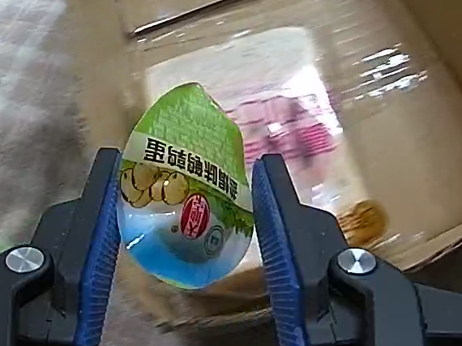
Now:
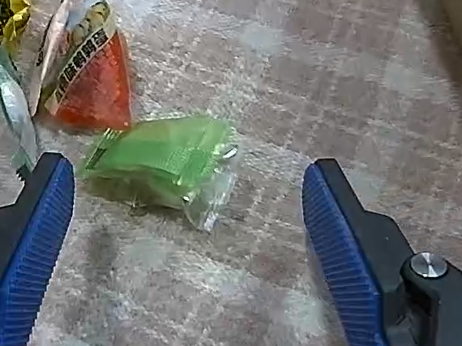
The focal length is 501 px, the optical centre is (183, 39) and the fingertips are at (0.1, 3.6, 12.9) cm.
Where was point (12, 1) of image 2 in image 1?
out of view
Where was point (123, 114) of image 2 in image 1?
out of view
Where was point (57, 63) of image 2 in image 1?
out of view
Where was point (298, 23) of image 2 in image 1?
[53, 173]
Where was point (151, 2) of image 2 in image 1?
out of view
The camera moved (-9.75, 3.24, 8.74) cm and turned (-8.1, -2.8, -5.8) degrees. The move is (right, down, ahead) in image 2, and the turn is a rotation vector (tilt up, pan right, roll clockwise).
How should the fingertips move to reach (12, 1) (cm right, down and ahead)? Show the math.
Same point in image 1: out of view, so can't triangulate
Estimated depth ≈ 17.2 cm
Right of the camera ≈ -6.1 cm
Down from the camera ≈ -1.4 cm
From the fingertips = (right, down, depth) − fingertips = (-6.1, -1.4, 17.2) − (0.1, 3.6, 12.9) = (-6.2, -5.0, 4.3) cm
If I closed now, would that point be between the fingertips? no
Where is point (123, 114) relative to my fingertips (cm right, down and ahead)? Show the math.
Same point in image 1: out of view, so can't triangulate
Estimated depth ≈ 14.4 cm
Right of the camera = (x − centre x) × depth ÷ focal length = (123 − 183) × 14.4 ÷ 501 = -1.7 cm
Down from the camera = (y − centre y) × depth ÷ focal length = (114 − 39) × 14.4 ÷ 501 = 2.2 cm
From the fingertips = (right, down, depth) − fingertips = (-1.7, 2.2, 14.4) − (0.1, 3.6, 12.9) = (-1.8, -1.4, 1.5) cm
If I closed now, would that point be between the fingertips? no
